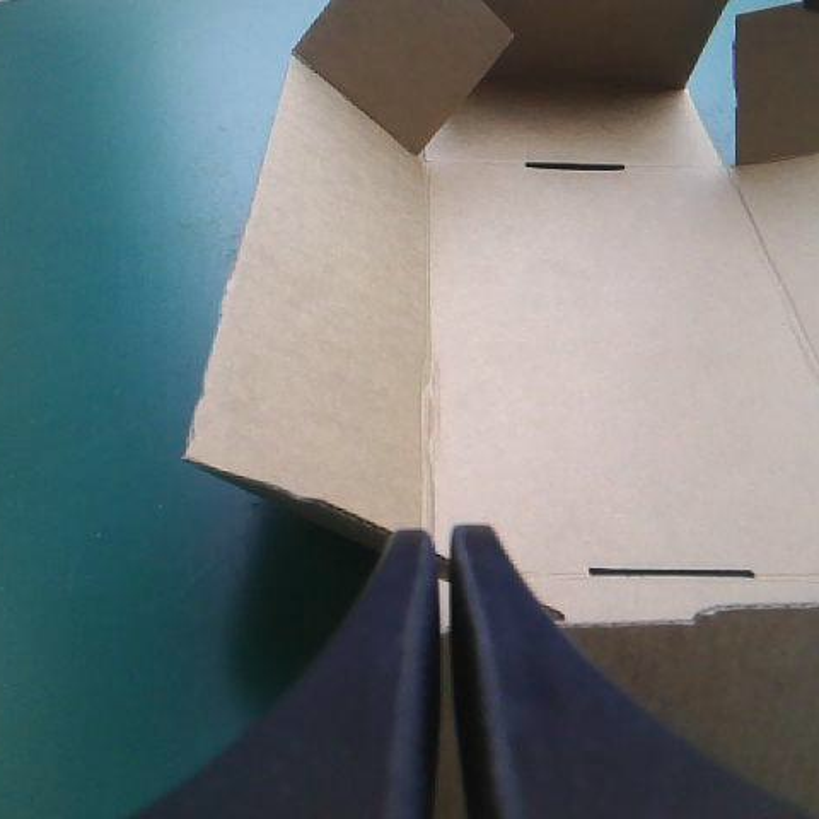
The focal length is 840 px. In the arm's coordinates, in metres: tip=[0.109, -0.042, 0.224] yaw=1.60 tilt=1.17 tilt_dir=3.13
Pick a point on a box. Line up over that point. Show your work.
Box: at (628, 357)
Spot straight below the gripper: below the picture
Error right in the picture: about 0.107 m
Error up in the picture: about 0.222 m
Picture right, in the arm's axes = (cos(yaw), sin(yaw)) = (cos(1.60), sin(1.60)) = (-0.029, 1.000)
Picture up, in the arm's axes = (-sin(yaw), cos(yaw)) = (-1.000, -0.029)
Move = error right * picture right + error up * picture up = 0.107 * (-0.029, 1.000) + 0.222 * (-1.000, -0.029) = (-0.225, 0.101) m
New position = tip + move = (0.109, -0.042) + (-0.225, 0.101) = (-0.116, 0.059) m
Distance to move = sqrt((-0.225)^2 + 0.101^2) = 0.247 m
Lined up already (within 0.02 m)? 0.247 >= 0.02, so no
